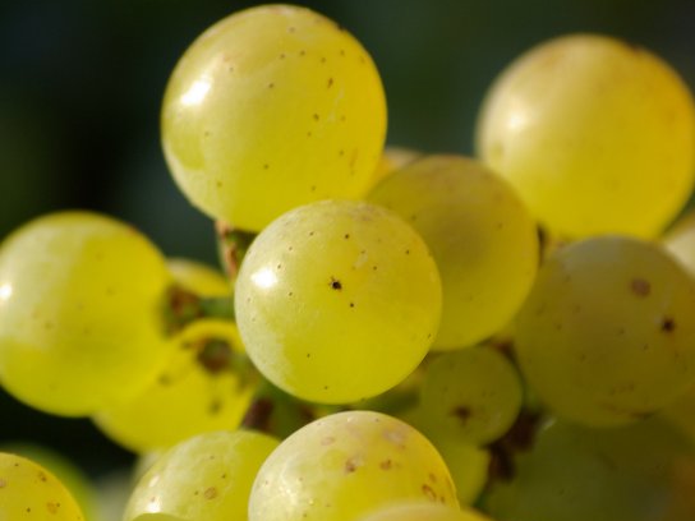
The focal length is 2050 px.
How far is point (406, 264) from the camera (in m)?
0.12
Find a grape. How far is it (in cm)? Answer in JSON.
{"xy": [613, 506], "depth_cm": 13.5}
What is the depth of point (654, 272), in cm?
13.3
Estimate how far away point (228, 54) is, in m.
0.13
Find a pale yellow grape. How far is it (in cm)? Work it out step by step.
Pixel: (594, 137)
Opposite edges: (489, 91), (694, 180)
Apparent span = sqrt((694 - 489)^2 + (180 - 91)^2) = 223 px
Physical span: about 1.6 cm
Distance from the camera = focal length * physical span / apparent span = 2050 * 1.6 / 223 = 14.7 cm
